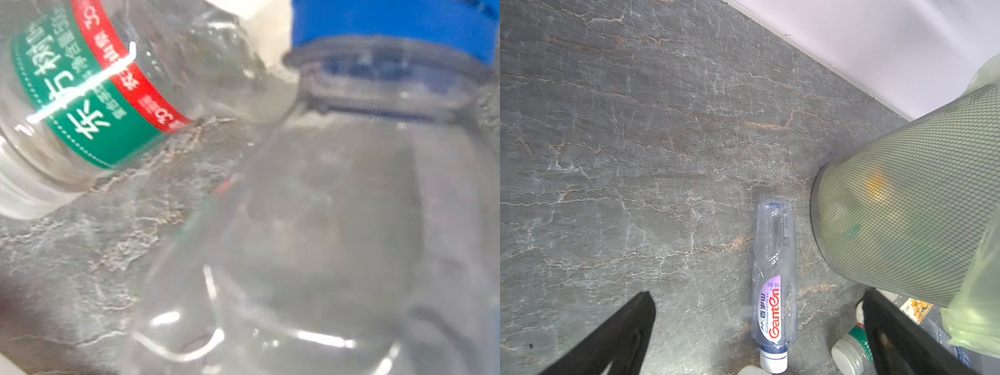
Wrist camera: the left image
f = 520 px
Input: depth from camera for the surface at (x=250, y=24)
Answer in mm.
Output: 117 millimeters
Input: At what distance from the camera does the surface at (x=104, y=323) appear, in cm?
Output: 18.2 centimeters
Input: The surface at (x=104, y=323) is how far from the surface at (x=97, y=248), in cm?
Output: 2.4 centimeters
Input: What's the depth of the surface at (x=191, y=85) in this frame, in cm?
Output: 13.3 centimeters
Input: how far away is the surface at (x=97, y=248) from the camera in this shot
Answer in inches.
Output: 7.3 inches
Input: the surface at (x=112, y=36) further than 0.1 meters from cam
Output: yes
